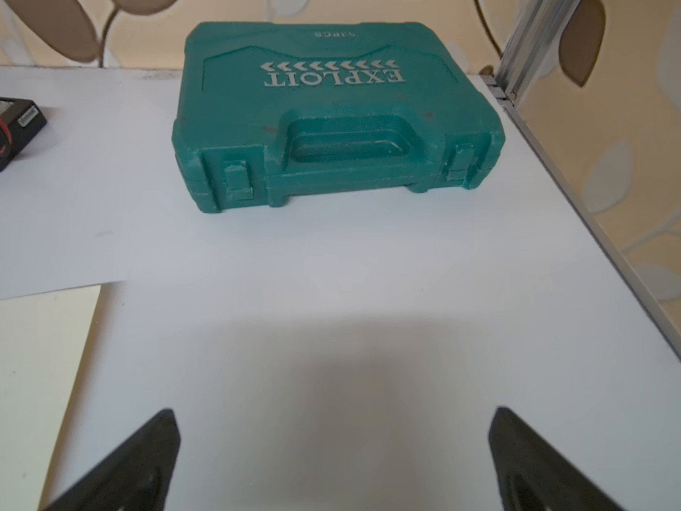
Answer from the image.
Query: Can you tell how far the spot at pixel (x=583, y=212) is from the camera? In millimetres, please.
Result: Approx. 299 mm.
Query: Based on this photo, what's the distance between the spot at pixel (x=189, y=216) and the spot at pixel (x=514, y=279)? In millimetres, please.
Result: Approx. 241 mm.
Query: How much distance separates the camera from the spot at pixel (x=274, y=486)? In millimetres, please.
Result: Approx. 147 mm.
Query: In terms of depth, which comes first from the camera: the spot at pixel (x=348, y=399) or the spot at pixel (x=514, y=279)?
Result: The spot at pixel (x=348, y=399).
Query: Along the viewing direction, how far away is the spot at pixel (x=352, y=179)? In millimetres, please.
Result: Approx. 231 mm.
Query: Length of the straight line joining the spot at pixel (x=352, y=179) and the spot at pixel (x=71, y=490)? In millimetres, please.
Result: Approx. 204 mm.
Query: From the camera's point of view, which is nearer: the spot at pixel (x=71, y=490) or the spot at pixel (x=189, y=216)?
Result: The spot at pixel (x=71, y=490).
Query: How far off is the spot at pixel (x=583, y=212) from the spot at pixel (x=348, y=399)? In millimetres, please.
Result: Approx. 276 mm.
